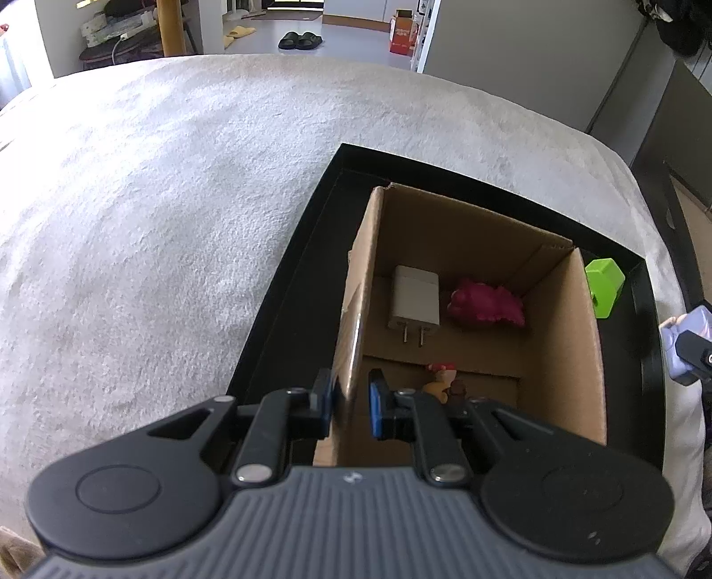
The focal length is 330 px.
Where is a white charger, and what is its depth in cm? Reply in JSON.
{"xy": [414, 299], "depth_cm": 22.2}
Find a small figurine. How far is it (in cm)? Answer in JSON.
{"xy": [442, 379], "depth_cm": 20.3}
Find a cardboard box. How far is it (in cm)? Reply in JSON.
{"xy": [565, 321], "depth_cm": 18.7}
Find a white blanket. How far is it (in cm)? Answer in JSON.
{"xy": [155, 222], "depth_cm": 27.5}
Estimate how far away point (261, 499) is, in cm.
5.0
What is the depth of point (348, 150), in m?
0.31
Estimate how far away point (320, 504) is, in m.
0.05
